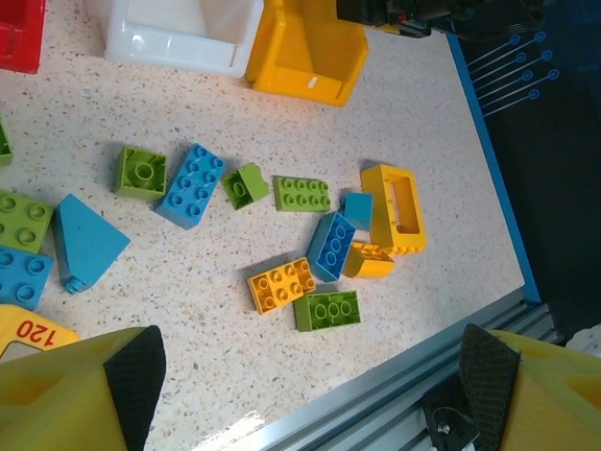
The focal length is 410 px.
Which half of a non-mirrored copy of this photo contains the blue brick at x=9, y=276, left or right?
left
If the image were rotated 180 degrees, which side of the blue brick at x=9, y=276 would the blue lego at x=186, y=200 be on, right or left?
left
If this photo were cut into a left photo and a right photo, which one, left or right, would the blue lego at x=186, y=200 mostly fit into?
left
